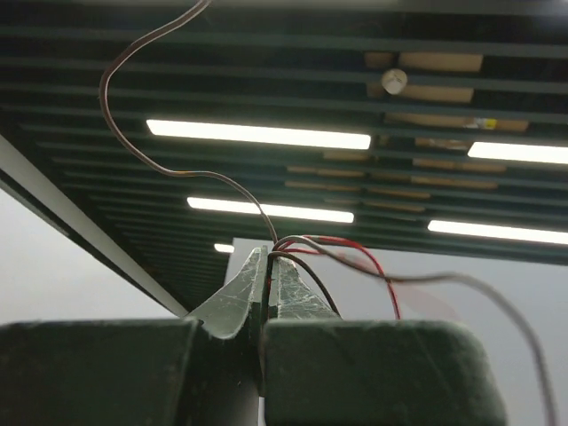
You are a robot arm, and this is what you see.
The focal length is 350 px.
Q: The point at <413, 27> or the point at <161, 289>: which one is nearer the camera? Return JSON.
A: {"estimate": "point at <413, 27>"}
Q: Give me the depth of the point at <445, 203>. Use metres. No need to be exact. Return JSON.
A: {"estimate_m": 2.2}
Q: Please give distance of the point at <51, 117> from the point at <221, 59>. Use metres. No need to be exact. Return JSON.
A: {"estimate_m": 1.3}
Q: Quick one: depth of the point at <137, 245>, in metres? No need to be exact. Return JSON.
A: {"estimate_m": 3.5}
